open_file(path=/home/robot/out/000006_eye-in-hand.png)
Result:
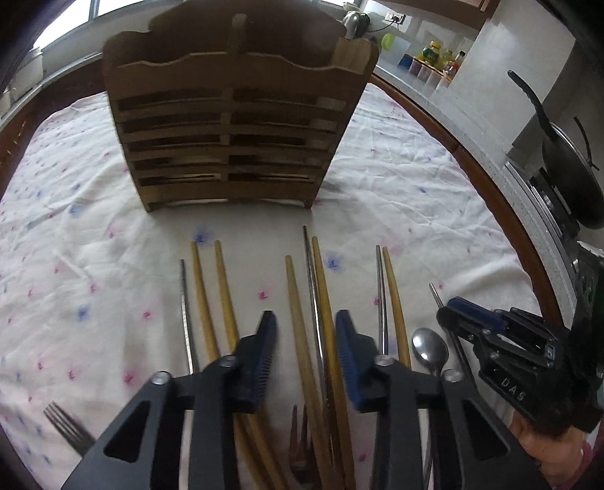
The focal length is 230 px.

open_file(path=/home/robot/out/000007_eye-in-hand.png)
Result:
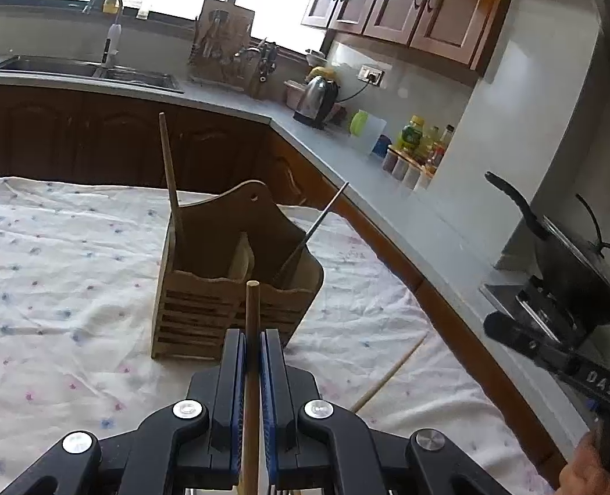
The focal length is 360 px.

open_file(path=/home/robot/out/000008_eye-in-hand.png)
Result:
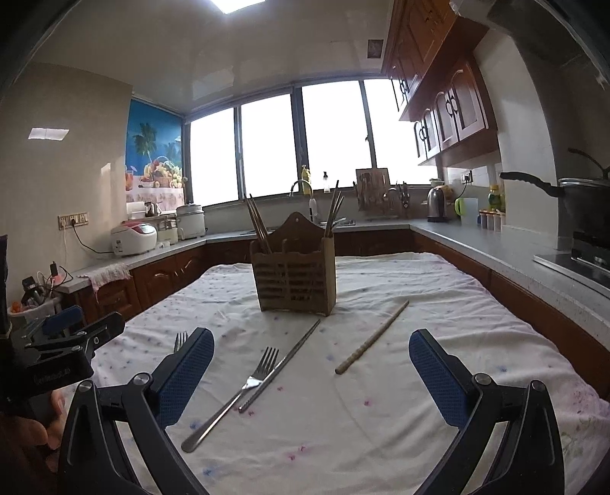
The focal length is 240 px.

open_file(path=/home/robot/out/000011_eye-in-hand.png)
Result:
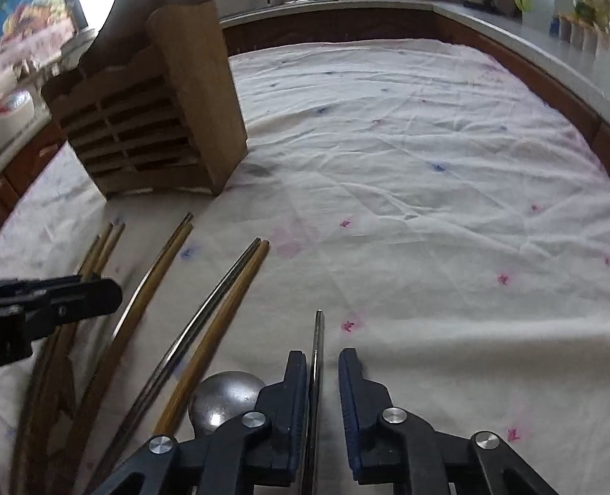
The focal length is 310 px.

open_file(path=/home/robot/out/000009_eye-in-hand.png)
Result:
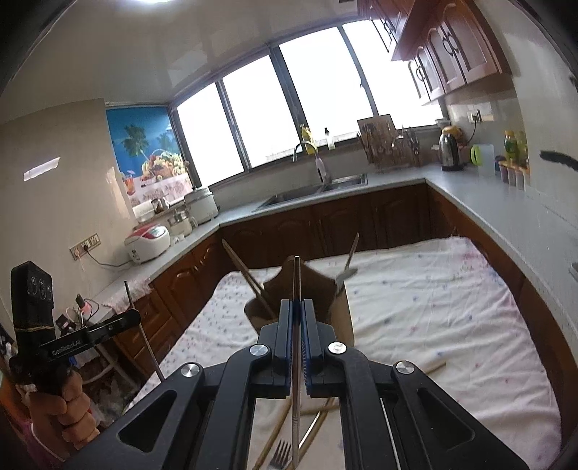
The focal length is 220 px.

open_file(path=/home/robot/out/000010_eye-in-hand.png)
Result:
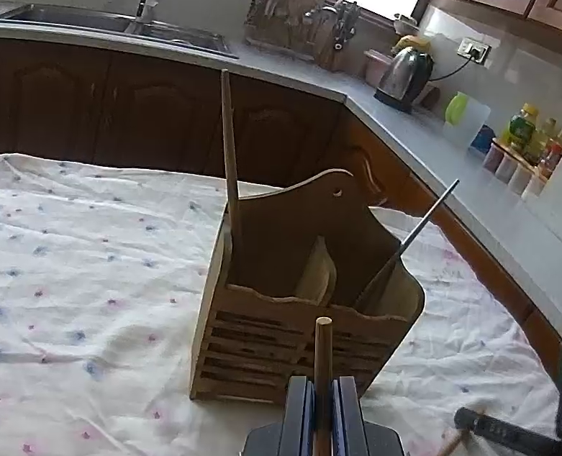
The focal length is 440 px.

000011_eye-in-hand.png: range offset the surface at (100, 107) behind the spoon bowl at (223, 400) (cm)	5.3
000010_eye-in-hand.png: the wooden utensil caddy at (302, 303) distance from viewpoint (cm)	28.6
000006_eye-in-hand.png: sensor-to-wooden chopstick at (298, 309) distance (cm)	14.5
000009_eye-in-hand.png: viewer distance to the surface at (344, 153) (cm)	166.0
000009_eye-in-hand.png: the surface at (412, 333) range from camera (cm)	33.2
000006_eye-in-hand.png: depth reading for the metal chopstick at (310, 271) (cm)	16.1
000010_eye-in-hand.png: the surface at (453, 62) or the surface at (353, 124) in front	surface at (353, 124)
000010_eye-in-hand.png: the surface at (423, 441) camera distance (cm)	35.4
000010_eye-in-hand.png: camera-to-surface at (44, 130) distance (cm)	116.8
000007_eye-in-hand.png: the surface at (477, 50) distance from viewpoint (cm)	86.7
